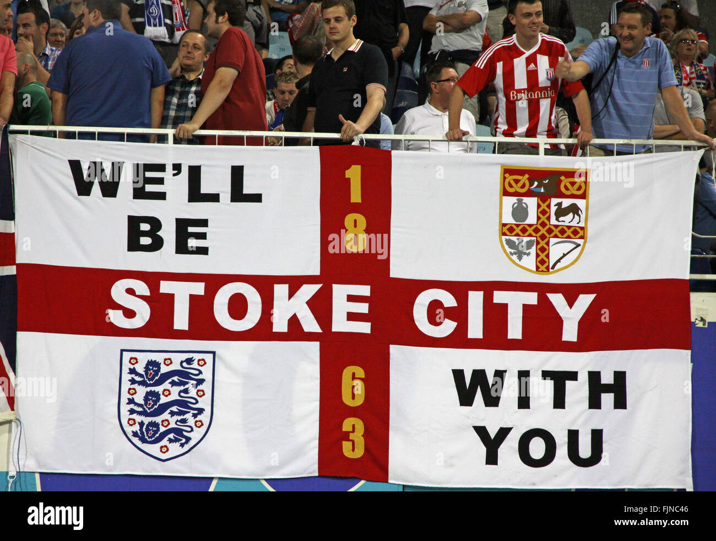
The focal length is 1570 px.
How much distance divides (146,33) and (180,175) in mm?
6641

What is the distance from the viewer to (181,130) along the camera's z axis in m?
10.3

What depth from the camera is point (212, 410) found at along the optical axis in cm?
1014

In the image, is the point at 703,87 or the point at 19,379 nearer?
the point at 19,379

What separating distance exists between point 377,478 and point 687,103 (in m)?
6.27

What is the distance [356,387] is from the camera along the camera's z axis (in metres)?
10.2

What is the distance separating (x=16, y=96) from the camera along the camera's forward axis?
11.3 meters

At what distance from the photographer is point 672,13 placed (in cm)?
1853

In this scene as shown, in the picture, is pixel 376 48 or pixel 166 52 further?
pixel 166 52

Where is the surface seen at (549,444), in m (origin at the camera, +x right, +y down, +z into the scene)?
(1.24, 1.12, 10.20)

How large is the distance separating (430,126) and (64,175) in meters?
3.46

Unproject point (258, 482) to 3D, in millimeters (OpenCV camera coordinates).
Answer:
(-645, 1369, 10164)

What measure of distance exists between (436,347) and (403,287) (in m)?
0.44

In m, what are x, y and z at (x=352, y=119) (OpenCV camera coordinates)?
(-0.04, -1.05, 10.95)

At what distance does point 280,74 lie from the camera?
46.2ft

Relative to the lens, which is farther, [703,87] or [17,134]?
[703,87]

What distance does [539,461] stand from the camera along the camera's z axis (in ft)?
33.4

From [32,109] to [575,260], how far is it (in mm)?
4086

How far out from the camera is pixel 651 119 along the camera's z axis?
11047 mm

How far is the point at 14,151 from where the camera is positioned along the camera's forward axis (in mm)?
10367

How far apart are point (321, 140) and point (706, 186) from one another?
107 inches
